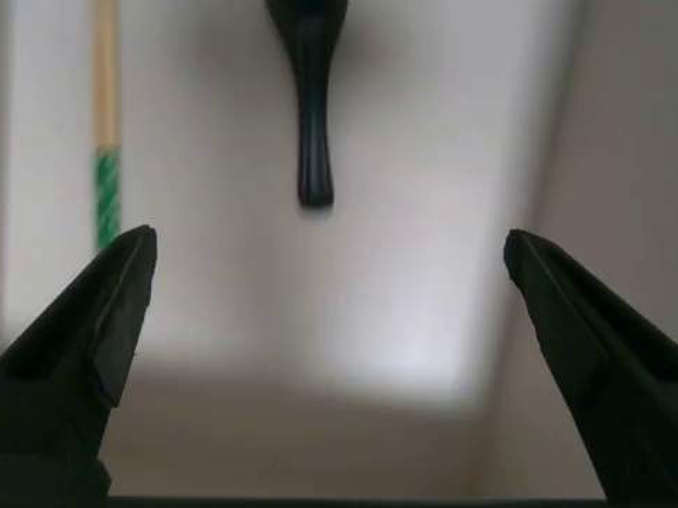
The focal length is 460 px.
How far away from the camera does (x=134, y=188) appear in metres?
0.286

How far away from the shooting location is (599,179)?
0.812ft

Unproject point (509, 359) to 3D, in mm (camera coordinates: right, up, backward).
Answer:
(113, -71, -319)

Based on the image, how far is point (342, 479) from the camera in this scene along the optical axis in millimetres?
342

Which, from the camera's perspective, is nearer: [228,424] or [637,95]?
[637,95]

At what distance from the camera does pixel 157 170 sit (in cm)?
28.5

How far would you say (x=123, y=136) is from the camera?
27.8cm

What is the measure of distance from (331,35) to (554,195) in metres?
0.159

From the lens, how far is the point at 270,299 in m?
0.309

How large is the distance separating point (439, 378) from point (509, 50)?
217mm

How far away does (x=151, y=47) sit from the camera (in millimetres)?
266

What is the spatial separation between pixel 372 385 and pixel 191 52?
24.9cm

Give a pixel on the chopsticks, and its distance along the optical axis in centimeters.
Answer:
(105, 127), 27.5 centimeters

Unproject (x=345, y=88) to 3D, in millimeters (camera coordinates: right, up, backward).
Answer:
(3, 99, -276)

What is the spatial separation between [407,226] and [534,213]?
7.6 centimetres

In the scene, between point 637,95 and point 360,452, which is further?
point 360,452

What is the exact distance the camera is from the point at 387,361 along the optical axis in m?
0.325
